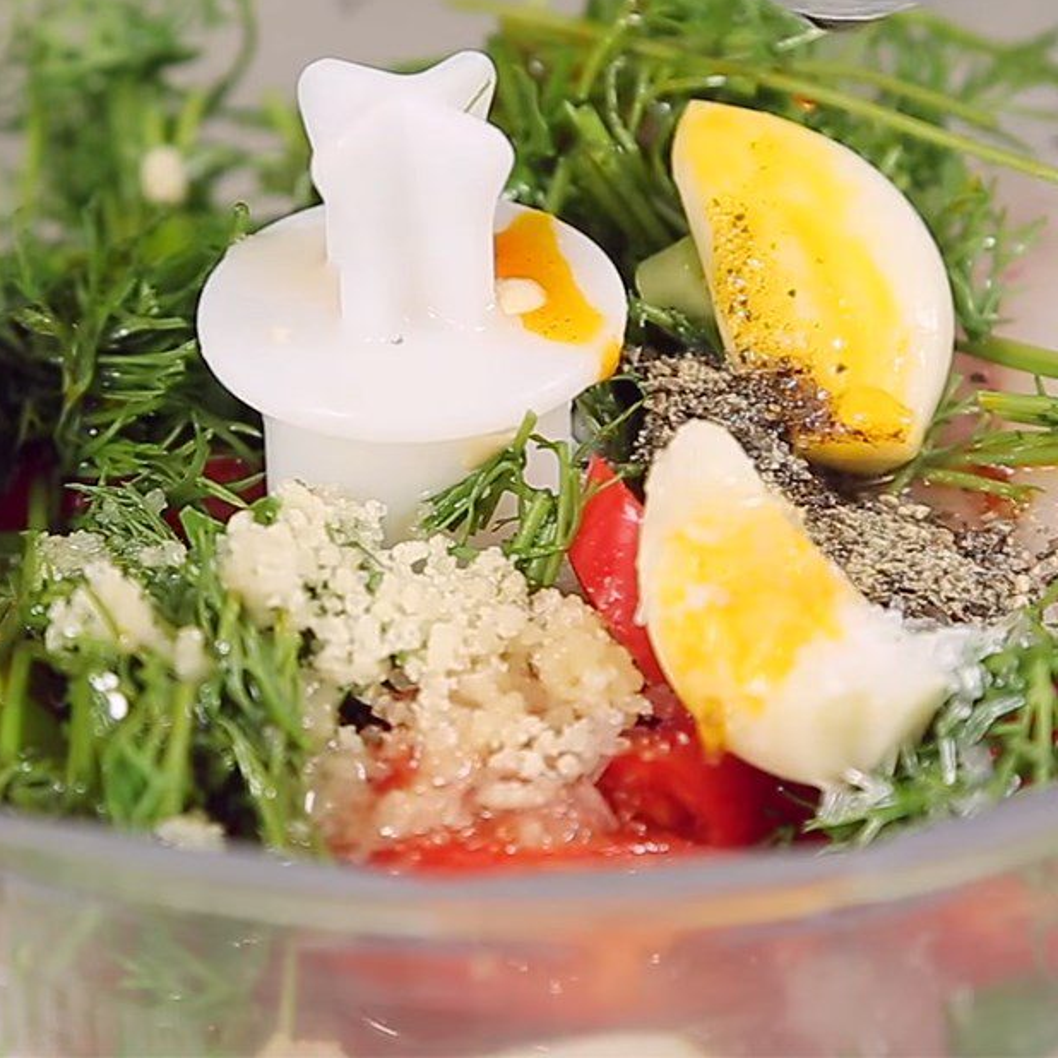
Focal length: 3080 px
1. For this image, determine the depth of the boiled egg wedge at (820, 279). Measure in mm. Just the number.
296
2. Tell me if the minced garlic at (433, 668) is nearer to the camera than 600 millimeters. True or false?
True.
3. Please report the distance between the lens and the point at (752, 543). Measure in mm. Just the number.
267
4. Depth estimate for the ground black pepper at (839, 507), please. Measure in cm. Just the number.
29.1
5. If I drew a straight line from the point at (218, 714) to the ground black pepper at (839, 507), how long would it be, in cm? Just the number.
6.6
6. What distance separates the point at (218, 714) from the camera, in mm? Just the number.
264
